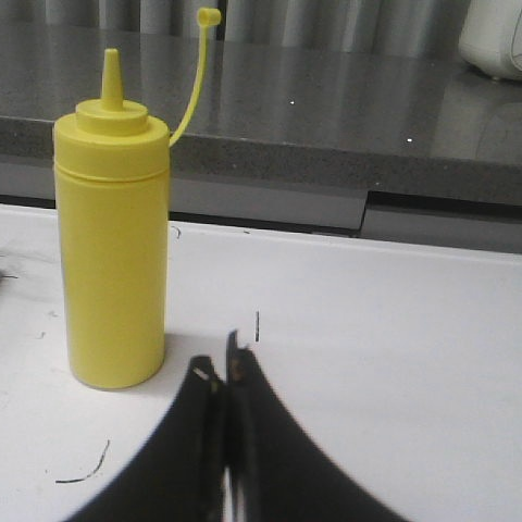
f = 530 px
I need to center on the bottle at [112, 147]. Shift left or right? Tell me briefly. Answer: In the photo, the bottle at [112, 147] is found to the left of the gripper.
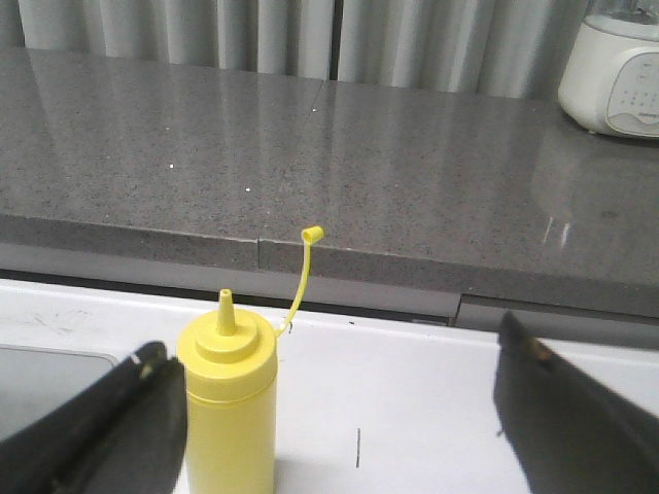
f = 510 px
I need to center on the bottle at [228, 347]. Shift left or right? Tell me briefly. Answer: In the photo, the bottle at [228, 347] is found to the left of the gripper.
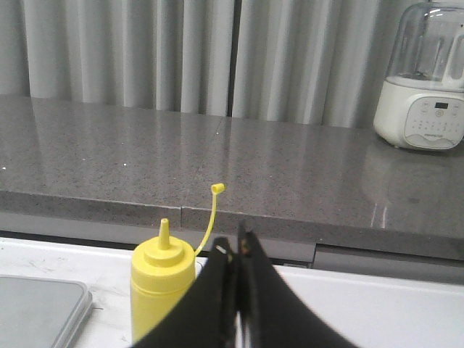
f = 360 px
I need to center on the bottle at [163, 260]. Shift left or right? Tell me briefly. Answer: In the photo, the bottle at [163, 260] is found to the left of the gripper.
